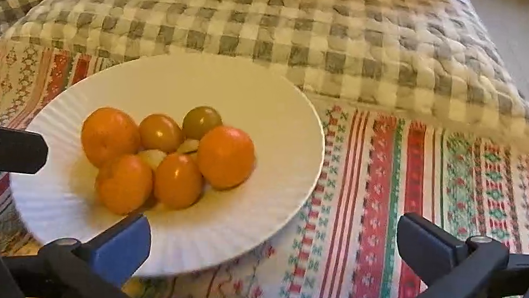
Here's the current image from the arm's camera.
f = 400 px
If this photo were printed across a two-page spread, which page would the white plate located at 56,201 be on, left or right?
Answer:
left
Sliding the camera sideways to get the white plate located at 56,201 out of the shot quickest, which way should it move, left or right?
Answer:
right
